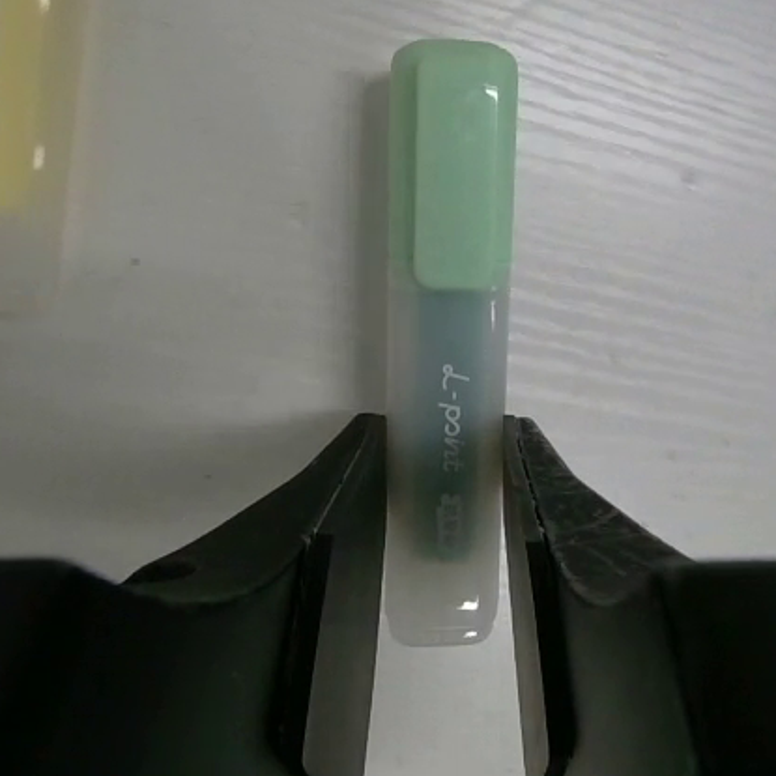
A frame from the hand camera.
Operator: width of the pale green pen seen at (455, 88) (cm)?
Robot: Just about 2.3 centimeters.
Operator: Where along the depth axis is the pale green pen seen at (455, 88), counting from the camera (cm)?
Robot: I'd estimate 12.9 centimeters.
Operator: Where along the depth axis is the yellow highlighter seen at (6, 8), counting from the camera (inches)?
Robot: The yellow highlighter seen at (6, 8) sits about 5.1 inches away.
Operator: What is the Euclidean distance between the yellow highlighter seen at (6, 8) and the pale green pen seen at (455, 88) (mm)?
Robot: ~82 millimeters
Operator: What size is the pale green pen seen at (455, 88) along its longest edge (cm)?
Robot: My estimate is 11.7 centimeters.
